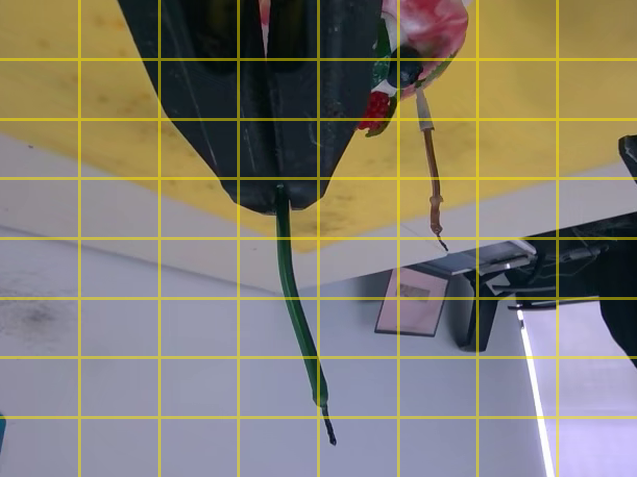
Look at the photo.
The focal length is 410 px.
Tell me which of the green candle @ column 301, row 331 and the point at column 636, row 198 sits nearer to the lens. green candle @ column 301, row 331
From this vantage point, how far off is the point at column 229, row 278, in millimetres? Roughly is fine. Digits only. 788
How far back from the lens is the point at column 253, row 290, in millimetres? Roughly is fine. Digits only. 869
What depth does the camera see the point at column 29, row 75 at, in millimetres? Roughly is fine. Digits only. 264
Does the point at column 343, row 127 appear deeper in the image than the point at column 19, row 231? No.
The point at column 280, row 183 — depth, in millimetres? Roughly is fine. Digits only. 85
